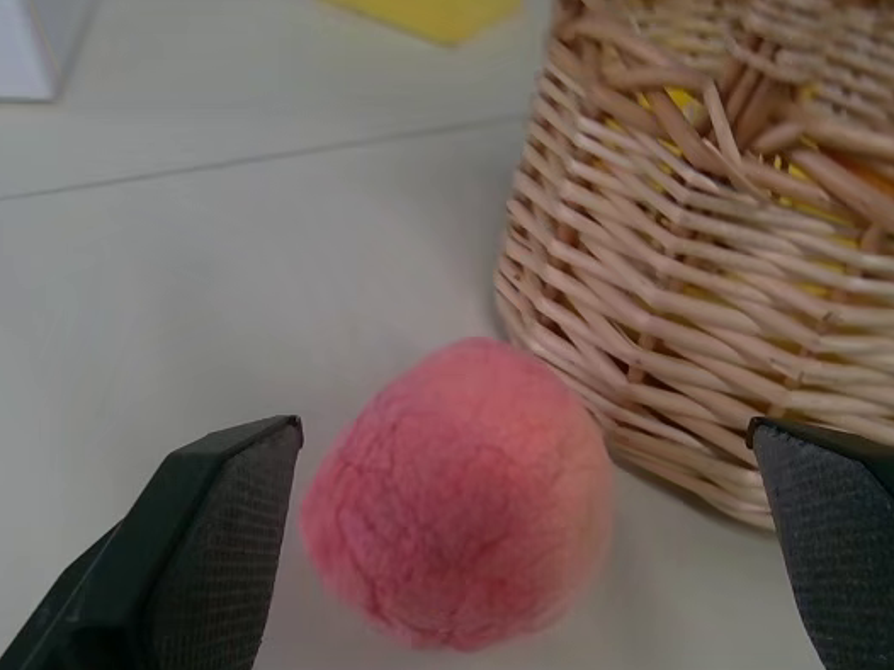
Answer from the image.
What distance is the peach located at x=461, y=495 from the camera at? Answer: about 12.6 cm
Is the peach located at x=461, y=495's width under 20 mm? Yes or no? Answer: no
